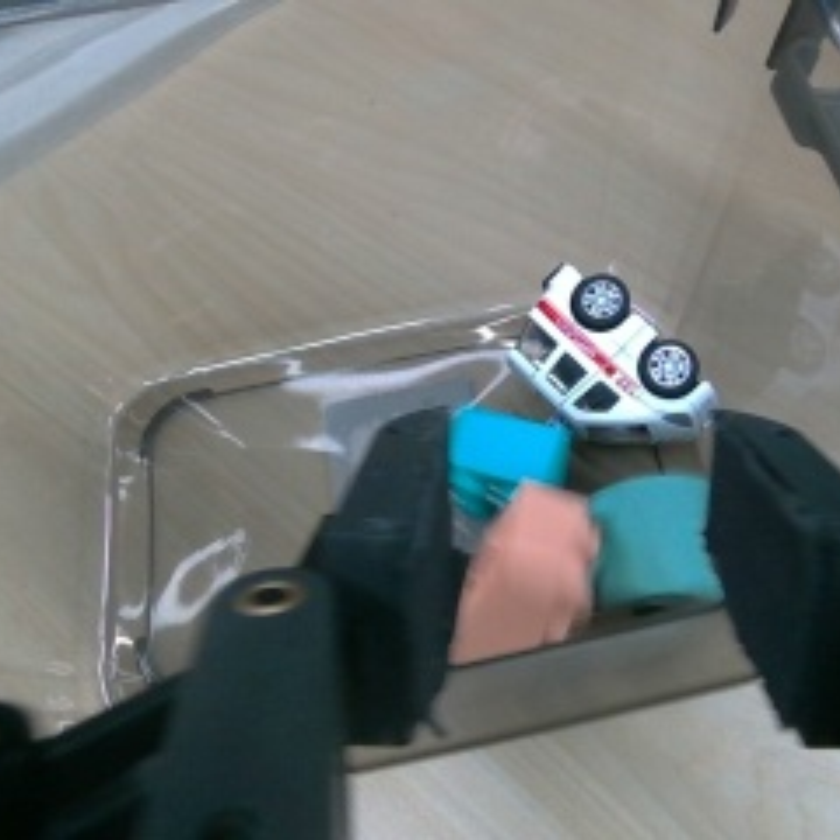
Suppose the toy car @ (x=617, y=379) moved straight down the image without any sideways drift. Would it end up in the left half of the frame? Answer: no
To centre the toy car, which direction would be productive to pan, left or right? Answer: right
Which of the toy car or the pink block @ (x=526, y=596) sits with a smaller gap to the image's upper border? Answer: the toy car
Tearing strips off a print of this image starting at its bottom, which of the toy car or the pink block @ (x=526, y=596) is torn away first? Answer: the pink block
